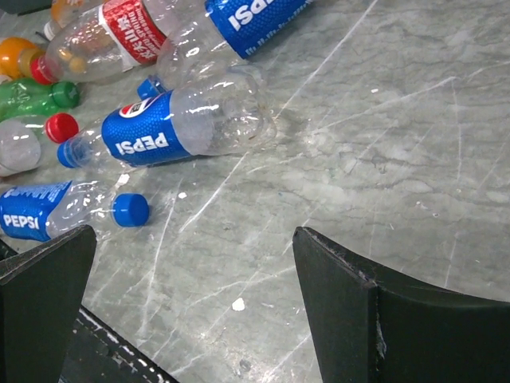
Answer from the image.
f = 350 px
Input: To pick up the blue cap at (x=131, y=207), how wide is it across? A rough figure will do.
Output: approx. 3 cm
Input: If I drew a straight line from the orange-labelled bottle at (x=7, y=53) to the green bottle at (x=21, y=97), how long would it be? A rough figure will do.
Output: approx. 10 cm
Input: Which of the two, the blue-labelled bottle at (x=206, y=119) or the green bottle at (x=21, y=97), is further from the camera?
Output: the green bottle
